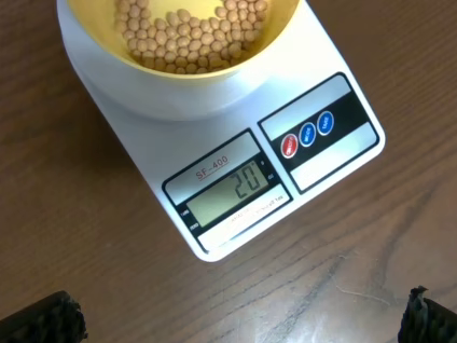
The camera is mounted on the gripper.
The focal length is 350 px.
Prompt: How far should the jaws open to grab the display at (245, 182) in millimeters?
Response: 18 mm.

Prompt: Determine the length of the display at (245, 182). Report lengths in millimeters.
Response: 51 mm.

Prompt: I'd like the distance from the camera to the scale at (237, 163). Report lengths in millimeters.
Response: 225 mm.

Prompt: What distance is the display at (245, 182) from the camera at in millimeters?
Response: 227 mm.

